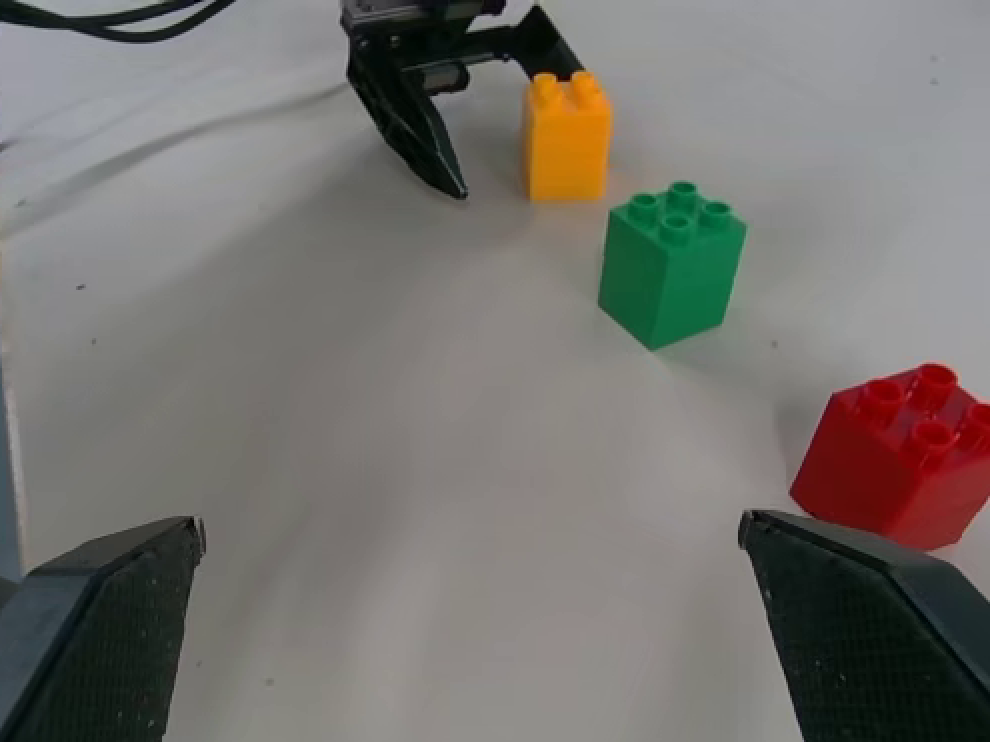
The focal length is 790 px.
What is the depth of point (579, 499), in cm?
22.3
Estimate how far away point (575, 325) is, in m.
0.276
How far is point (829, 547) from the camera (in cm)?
8.5
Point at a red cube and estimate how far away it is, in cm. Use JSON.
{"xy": [909, 455], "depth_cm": 18.2}
